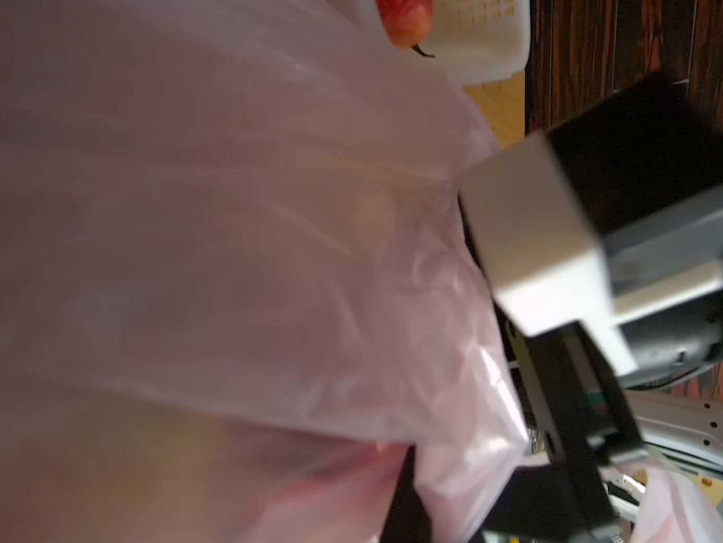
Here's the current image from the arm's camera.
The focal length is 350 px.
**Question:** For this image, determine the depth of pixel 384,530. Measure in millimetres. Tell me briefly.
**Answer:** Measured from the camera, pixel 384,530 is 64 millimetres away.

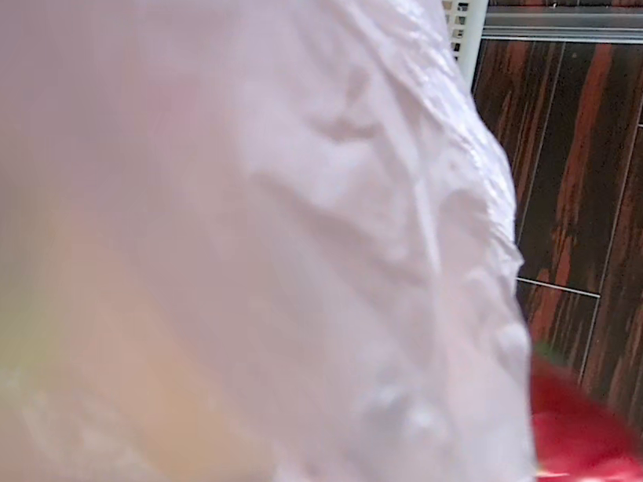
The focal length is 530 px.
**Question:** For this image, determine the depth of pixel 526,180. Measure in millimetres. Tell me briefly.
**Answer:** Measured from the camera, pixel 526,180 is 805 millimetres away.

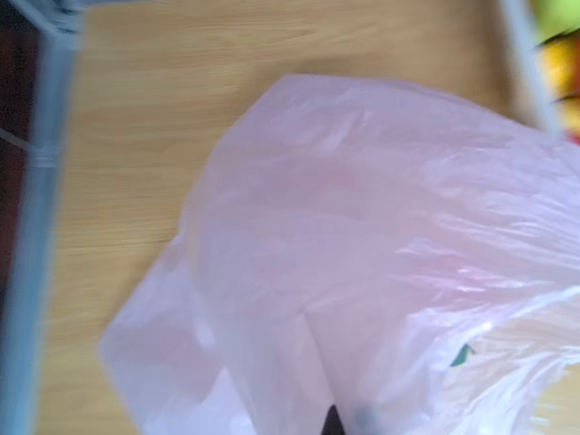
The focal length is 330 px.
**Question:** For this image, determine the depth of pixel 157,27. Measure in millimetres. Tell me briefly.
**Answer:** Measured from the camera, pixel 157,27 is 485 millimetres away.

